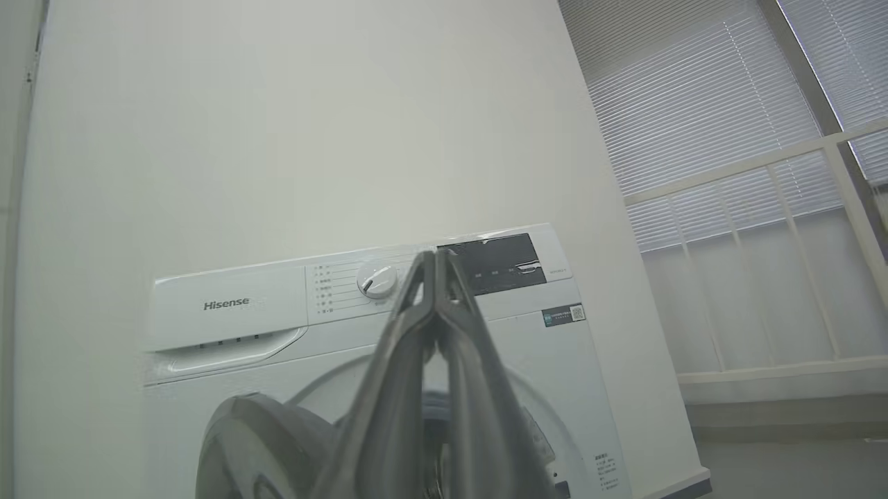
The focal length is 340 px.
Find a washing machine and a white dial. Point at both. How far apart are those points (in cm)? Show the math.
Washing machine: at (263, 335), depth ≈ 44.1 cm
White dial: at (377, 274), depth ≈ 47.7 cm
Offset across the image ≈ 16.1 cm
Depth offset = 47.7 − 44.1 = 3.6 cm
Straight-line distance = √(offset across the image² + depth offset²) = √(16.1² + 3.6²) = 16.5 cm
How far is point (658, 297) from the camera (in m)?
1.70
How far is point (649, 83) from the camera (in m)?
1.81
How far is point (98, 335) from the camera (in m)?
0.90
